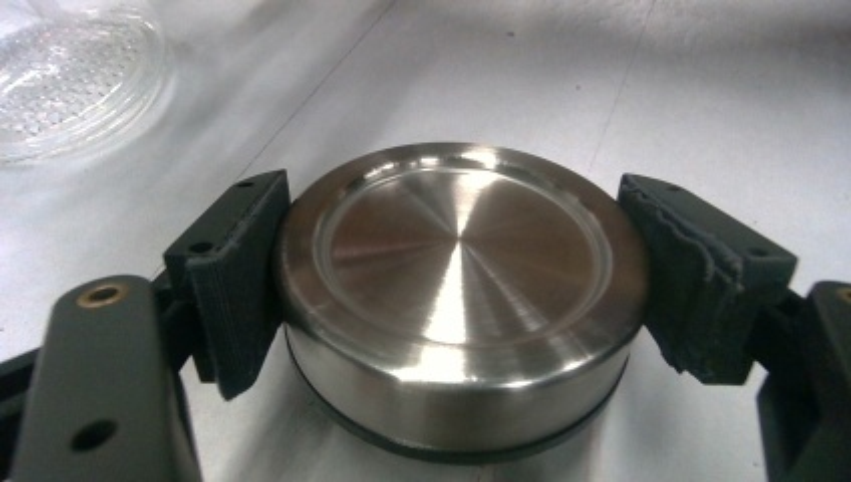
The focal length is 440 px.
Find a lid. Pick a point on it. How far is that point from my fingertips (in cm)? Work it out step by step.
Where the fingertips would meet: pixel (444, 222), depth ≈ 10.8 cm
Lid: pixel (462, 276), depth ≈ 7.8 cm
Forward = object depth - fingertip depth = 7.8 - 10.8 = -3.0 cm
Right of the fingertips ≈ 0.2 cm
Down from the fingertips ≈ 1.1 cm
Distance = √(forward² + right² + down²) = √((-3.0)² + 0.2² + 1.1²) = 3.2 cm
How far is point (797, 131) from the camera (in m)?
0.150
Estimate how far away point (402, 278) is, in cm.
7.7
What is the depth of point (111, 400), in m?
0.049
